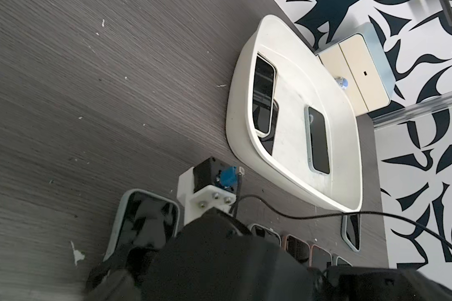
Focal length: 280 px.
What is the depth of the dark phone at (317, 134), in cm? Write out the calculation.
Actual span ≈ 14.4 cm
Edges: (315, 109), (320, 172)
Apparent span = √((320 - 315)² + (172 - 109)²) = 63 px
Distance = focal length · actual span / apparent span = 280 · 14.4 / 63 = 64.0 cm
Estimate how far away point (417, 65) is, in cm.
83.7
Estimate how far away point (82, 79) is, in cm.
30.3
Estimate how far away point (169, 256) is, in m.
0.127
